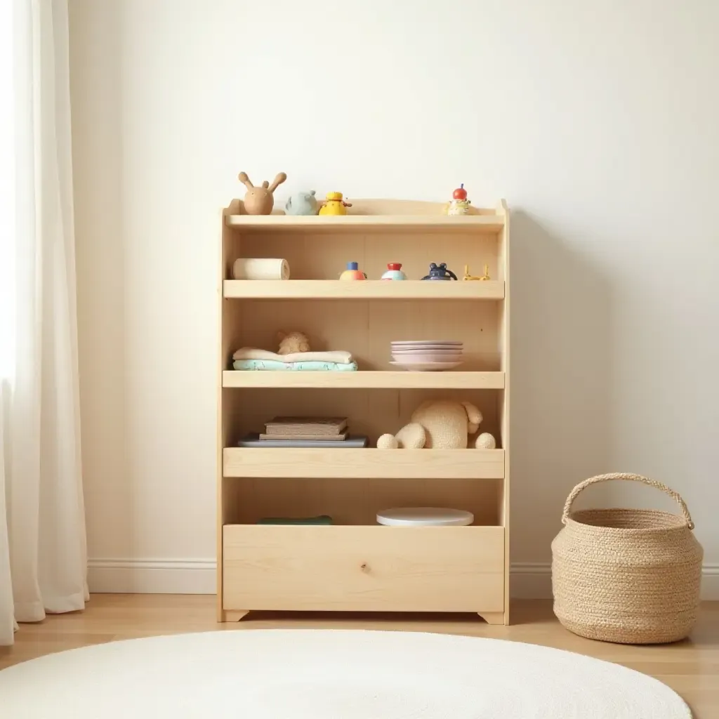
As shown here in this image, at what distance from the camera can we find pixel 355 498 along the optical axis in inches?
119

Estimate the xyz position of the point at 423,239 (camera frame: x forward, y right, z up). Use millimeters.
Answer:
(3020, 205, 382)

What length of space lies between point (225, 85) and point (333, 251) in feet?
2.09

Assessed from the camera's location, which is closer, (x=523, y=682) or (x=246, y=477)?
(x=523, y=682)

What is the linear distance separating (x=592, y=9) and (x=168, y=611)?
227 cm

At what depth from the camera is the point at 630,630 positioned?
2.47m

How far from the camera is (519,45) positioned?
2.98 m

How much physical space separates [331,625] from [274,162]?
1.44 metres

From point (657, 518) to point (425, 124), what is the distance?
141 cm

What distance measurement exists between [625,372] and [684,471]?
369mm

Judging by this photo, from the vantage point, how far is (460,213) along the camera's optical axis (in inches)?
111

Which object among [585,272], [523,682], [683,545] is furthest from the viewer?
[585,272]

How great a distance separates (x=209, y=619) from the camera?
2717 mm

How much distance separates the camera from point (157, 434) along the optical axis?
10.0 ft

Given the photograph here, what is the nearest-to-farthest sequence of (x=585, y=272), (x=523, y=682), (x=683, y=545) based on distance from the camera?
(x=523, y=682)
(x=683, y=545)
(x=585, y=272)

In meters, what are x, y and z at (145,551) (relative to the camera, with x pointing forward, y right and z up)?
(3.06, -0.69, -0.62)

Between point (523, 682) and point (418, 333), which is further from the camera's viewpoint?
point (418, 333)

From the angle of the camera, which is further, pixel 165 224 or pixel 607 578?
pixel 165 224

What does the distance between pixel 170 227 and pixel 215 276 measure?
0.22 metres

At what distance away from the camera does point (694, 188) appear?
9.76ft

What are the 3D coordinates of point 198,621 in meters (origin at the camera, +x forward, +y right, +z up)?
(2.69, -0.46, -0.75)

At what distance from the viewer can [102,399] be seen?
10.1 ft

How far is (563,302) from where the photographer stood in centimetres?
301
